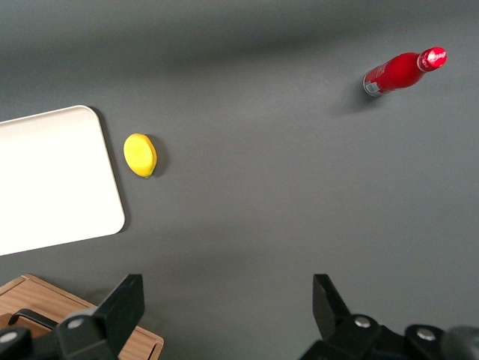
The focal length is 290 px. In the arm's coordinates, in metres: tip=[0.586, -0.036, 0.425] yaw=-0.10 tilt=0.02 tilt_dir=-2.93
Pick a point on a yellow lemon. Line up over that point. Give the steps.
Yellow lemon: pixel (138, 149)
Where the gripper would land: (242, 177)
Error right in the picture ≈ -0.194 m
Error up in the picture ≈ 0.063 m
Picture right, in the arm's axes = (cos(yaw), sin(yaw)) = (cos(-0.10), sin(-0.10)) = (0.995, -0.100)
Picture up, in the arm's axes = (-sin(yaw), cos(yaw)) = (0.100, 0.995)
Move = error right × picture right + error up × picture up = -0.194 × (0.995, -0.100) + 0.063 × (0.100, 0.995) = (-0.187, 0.082) m
Target = tip + move = (0.586, -0.036) + (-0.187, 0.082) = (0.399, 0.046) m
Distance to move = √((-0.187)² + 0.082²) = 0.204 m
Lined up already (within 0.02 m)? 0.204 ≥ 0.02, so no
